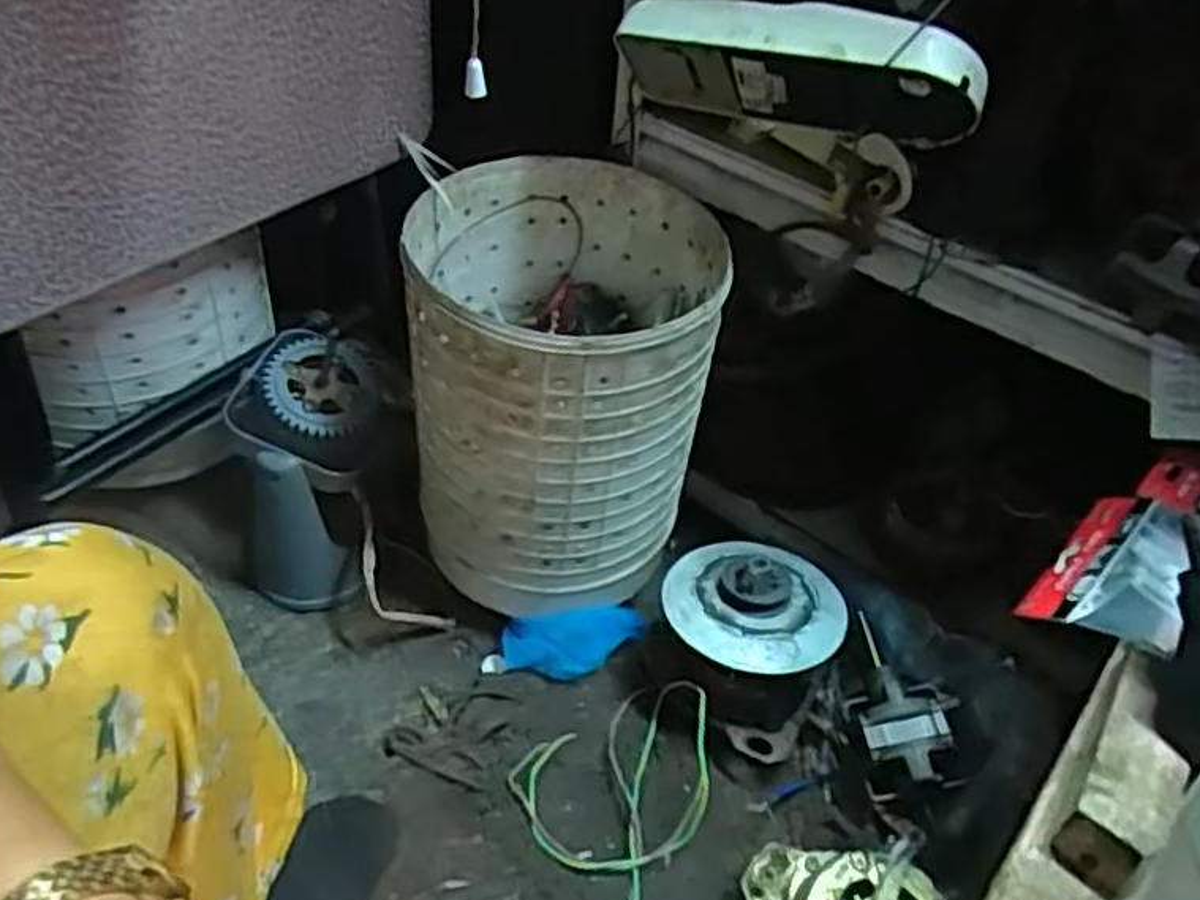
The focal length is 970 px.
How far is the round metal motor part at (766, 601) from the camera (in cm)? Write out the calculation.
Opposite edges: (661, 608), (849, 609)
Physical size ≈ 16.0 cm
Apparent size = √((849 - 661)² + (609 - 608)²) = 188 px
Depth = focal length × physical size / apparent size = 970 × 16.0 / 188 = 82.6 cm
